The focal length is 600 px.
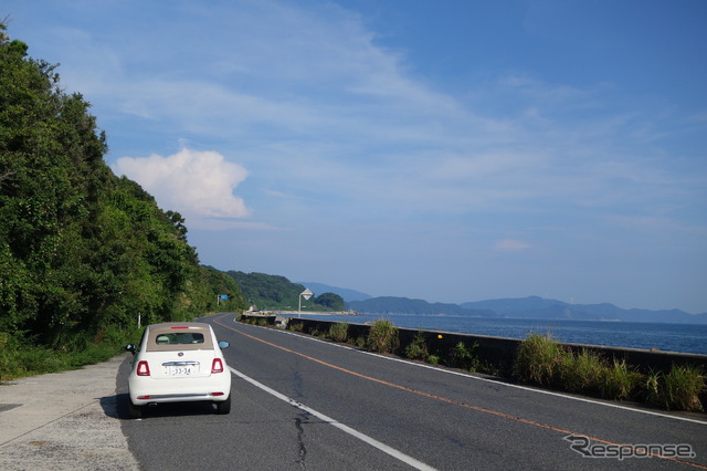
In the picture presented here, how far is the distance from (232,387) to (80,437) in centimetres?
530

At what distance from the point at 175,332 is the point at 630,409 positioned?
8.36 m

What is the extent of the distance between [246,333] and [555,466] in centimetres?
3465

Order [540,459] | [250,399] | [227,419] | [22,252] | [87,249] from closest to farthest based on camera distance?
[540,459] → [227,419] → [250,399] → [22,252] → [87,249]

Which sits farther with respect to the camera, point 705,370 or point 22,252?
point 22,252

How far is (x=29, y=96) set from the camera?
17.6 metres

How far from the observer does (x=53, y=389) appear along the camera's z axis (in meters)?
13.6

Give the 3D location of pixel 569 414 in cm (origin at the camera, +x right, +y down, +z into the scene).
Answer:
(374, 309, 1045)

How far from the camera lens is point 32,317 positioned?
63.8 feet

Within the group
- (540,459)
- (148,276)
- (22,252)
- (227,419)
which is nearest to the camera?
(540,459)

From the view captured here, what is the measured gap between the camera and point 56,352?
20281 mm

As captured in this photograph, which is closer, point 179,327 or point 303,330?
point 179,327

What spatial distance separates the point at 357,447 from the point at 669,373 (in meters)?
7.46

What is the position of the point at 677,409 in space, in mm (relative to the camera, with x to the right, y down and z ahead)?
(5957, 3197, 11078)

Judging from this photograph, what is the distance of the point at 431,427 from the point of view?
9102mm

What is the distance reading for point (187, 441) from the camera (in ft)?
26.9

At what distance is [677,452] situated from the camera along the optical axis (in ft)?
25.2

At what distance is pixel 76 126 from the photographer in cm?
3491

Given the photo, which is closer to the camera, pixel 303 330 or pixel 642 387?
pixel 642 387

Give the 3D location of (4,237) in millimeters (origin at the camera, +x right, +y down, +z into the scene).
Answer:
(-9276, 44, 16047)

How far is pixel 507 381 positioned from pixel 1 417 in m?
10.9

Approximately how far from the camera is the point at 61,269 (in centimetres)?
2067

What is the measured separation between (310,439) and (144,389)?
3.10 meters
